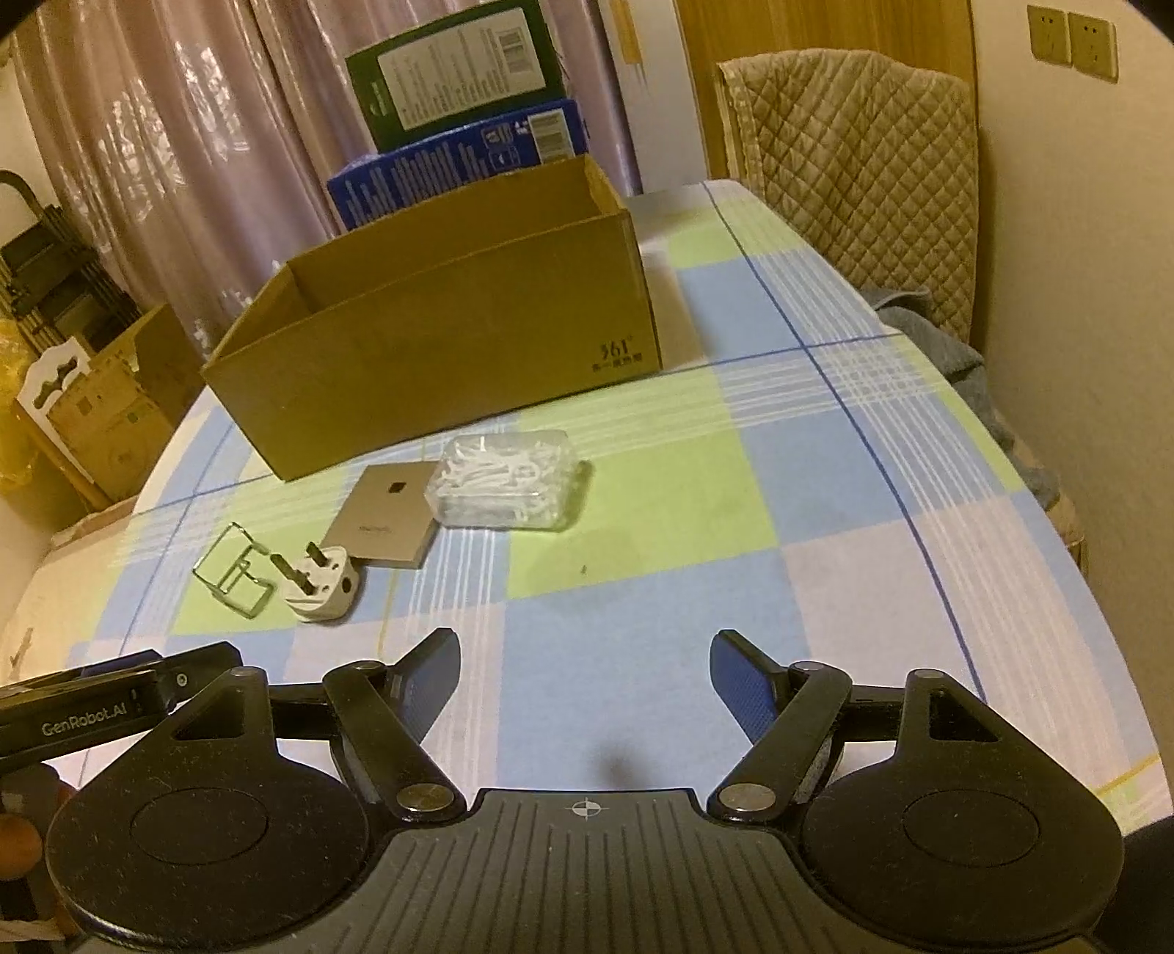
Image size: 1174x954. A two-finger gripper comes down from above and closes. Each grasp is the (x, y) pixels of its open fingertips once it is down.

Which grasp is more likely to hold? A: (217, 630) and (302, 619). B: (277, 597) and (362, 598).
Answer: B

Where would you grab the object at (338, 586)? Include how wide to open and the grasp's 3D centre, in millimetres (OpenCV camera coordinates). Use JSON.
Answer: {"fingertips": [[285, 625], [360, 545]], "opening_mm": 73, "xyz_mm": [-168, 49, 321]}

